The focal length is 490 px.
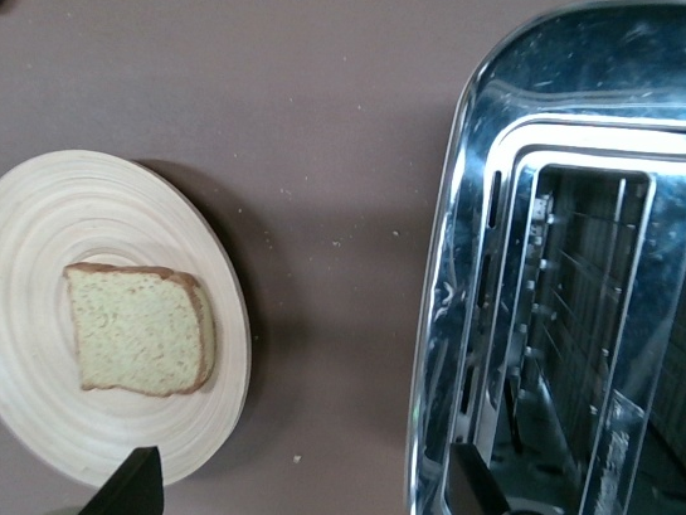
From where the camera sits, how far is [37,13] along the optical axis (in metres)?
0.43

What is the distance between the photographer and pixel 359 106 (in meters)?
0.36

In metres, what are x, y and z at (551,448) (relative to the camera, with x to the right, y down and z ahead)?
(0.103, 0.095, 0.237)

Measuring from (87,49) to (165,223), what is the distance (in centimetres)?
17.2

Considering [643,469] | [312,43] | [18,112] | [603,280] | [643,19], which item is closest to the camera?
[643,19]

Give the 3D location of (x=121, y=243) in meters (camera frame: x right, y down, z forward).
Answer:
(-0.192, -0.012, 0.419)

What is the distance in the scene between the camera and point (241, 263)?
41.2 cm

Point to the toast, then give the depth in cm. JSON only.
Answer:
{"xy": [135, 328], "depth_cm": 40.9}

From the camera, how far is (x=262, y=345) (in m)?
0.42

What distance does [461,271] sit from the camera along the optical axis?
18.5cm

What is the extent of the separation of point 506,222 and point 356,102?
0.712ft

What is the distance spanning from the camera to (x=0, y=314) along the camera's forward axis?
1.501 feet

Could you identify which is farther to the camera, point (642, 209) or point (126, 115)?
point (126, 115)

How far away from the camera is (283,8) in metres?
0.37

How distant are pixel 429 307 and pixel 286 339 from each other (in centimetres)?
23.8

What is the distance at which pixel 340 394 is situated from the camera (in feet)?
1.32

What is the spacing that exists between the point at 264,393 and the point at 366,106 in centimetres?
25.3

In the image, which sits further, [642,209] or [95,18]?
[95,18]
